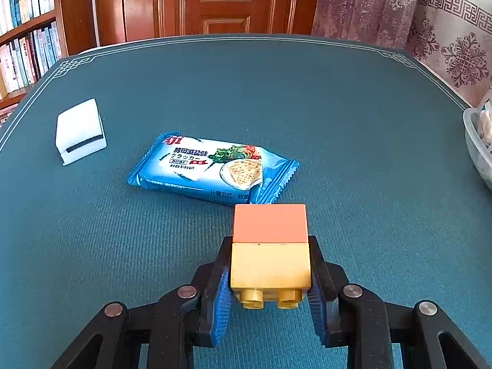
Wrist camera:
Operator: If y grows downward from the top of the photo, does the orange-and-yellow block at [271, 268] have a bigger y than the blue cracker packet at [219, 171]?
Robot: Yes
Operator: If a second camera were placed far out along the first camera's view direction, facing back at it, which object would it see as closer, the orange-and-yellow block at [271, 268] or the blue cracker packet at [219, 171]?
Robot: The blue cracker packet
